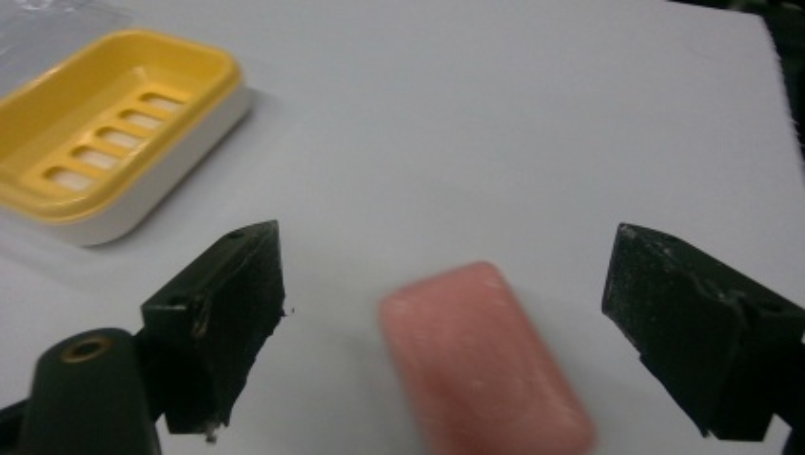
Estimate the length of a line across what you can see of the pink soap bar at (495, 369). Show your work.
Physical size ~ 5.3 cm
Opposite edges: (415, 410), (545, 345)
Size in pixels = sqrt((545 - 415)**2 + (410 - 345)**2) = 145 px
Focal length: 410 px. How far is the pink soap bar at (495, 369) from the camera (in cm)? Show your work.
Depth = focal length * physical size / size in pixels = 410 * 5.3 / 145 = 15.0 cm
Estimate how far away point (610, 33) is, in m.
0.336
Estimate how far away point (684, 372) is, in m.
0.071
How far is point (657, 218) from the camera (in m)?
0.223
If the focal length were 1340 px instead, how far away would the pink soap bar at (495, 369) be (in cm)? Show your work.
Depth = focal length * physical size / size in pixels = 1340 * 5.3 / 145 = 49.0 cm
